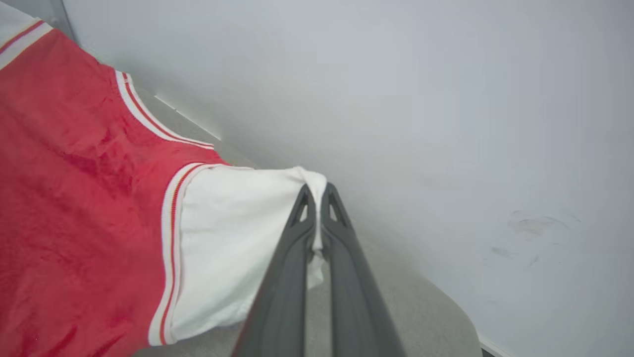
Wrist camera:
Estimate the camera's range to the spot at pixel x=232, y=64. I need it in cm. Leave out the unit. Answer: 53.1
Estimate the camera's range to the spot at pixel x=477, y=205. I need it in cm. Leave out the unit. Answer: 44.6
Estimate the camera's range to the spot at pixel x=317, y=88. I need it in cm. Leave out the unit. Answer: 46.6
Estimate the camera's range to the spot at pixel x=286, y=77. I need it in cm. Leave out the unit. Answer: 48.4
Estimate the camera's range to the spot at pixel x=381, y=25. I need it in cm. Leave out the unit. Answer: 36.0
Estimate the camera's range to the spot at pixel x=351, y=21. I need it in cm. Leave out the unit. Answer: 37.7
